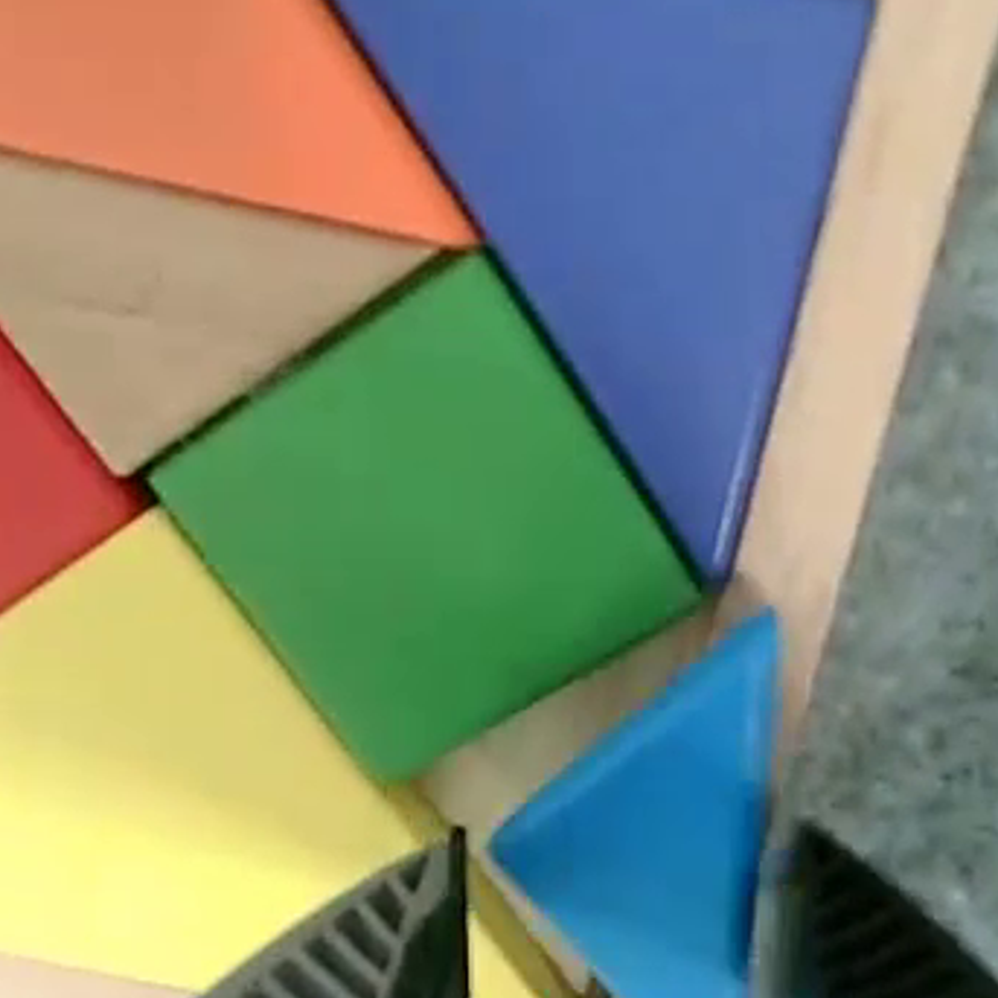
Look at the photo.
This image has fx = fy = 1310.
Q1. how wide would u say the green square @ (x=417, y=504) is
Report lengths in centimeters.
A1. 3.6 cm or so.

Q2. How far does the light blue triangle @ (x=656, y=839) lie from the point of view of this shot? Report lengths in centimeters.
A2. It's roughly 11.7 cm from the lens.

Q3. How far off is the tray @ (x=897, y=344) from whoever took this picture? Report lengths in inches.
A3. Approximately 4.3 in.

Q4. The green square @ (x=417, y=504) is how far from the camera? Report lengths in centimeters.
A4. 11.4 cm or so.

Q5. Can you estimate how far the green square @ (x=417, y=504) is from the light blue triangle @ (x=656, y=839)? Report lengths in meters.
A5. I get 0.036 m.

